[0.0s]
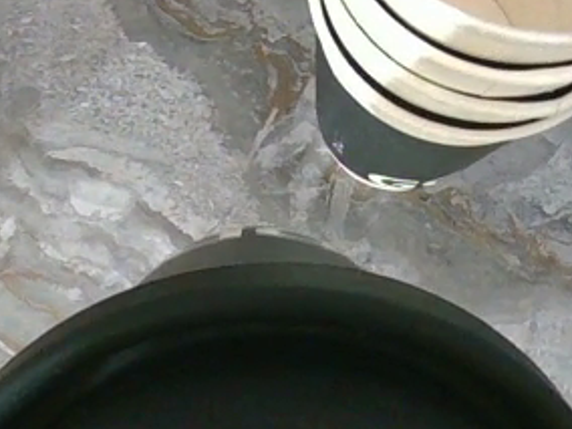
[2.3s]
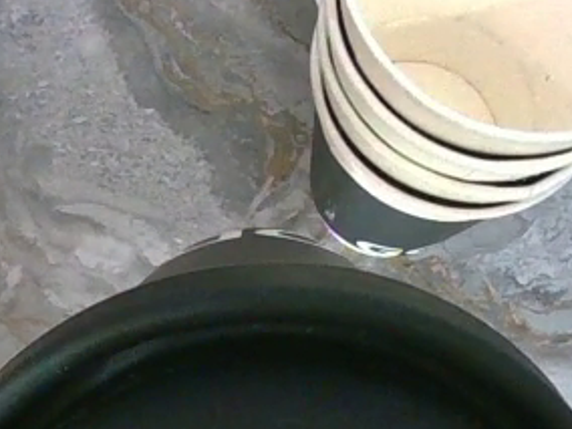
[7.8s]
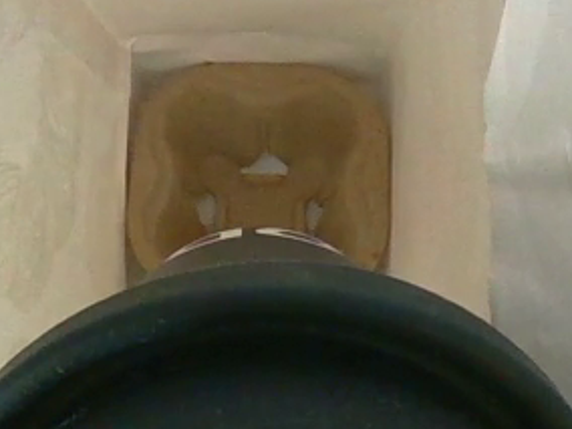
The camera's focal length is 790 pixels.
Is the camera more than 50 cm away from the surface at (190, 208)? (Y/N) N
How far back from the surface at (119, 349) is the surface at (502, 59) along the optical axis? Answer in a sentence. Relative to the camera, the surface at (502, 59) is deeper than the surface at (119, 349) by 7.2 cm.
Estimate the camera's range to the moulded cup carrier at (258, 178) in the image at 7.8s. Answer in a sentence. The estimated depth of the moulded cup carrier at (258, 178) in the image at 7.8s from the camera is 34.8 cm.
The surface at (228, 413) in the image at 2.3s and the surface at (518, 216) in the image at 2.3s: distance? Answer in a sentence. A straight line from the surface at (228, 413) in the image at 2.3s to the surface at (518, 216) in the image at 2.3s would be 29.2 cm long.
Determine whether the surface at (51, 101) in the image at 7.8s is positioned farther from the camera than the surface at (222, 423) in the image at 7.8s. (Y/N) Y
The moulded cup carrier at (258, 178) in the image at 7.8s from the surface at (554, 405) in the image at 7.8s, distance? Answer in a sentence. Between the moulded cup carrier at (258, 178) in the image at 7.8s and the surface at (554, 405) in the image at 7.8s, the distance is 27.1 cm.
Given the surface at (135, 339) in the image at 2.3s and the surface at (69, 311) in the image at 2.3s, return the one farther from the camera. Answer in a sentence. Of the surface at (135, 339) in the image at 2.3s and the surface at (69, 311) in the image at 2.3s, the one with the larger depth is the surface at (69, 311) in the image at 2.3s.
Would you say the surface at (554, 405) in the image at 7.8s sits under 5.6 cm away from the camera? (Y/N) N
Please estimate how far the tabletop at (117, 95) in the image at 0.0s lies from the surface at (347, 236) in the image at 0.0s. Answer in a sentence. A straight line from the tabletop at (117, 95) in the image at 0.0s to the surface at (347, 236) in the image at 0.0s would be 10.6 cm long.
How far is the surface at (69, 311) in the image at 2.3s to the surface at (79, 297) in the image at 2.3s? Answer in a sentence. A string stretched from the surface at (69, 311) in the image at 2.3s to the surface at (79, 297) in the image at 2.3s would measure 0.7 cm.
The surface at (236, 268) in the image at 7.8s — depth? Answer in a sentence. In camera coordinates, the surface at (236, 268) in the image at 7.8s has a depth of 8.2 cm.
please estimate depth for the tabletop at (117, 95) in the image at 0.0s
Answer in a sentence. The tabletop at (117, 95) in the image at 0.0s lies at roughly 31.6 cm from the camera.
